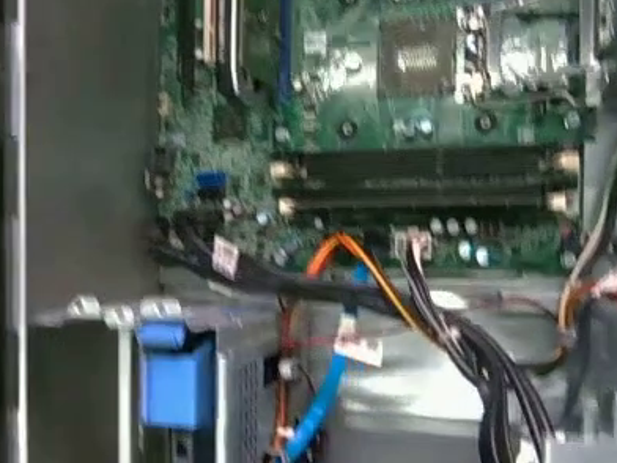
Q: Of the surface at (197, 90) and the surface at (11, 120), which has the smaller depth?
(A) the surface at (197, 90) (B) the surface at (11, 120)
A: B
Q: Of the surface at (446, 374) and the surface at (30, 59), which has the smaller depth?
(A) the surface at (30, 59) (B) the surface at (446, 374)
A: A
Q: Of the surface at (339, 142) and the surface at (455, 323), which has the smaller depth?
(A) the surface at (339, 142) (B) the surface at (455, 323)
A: B
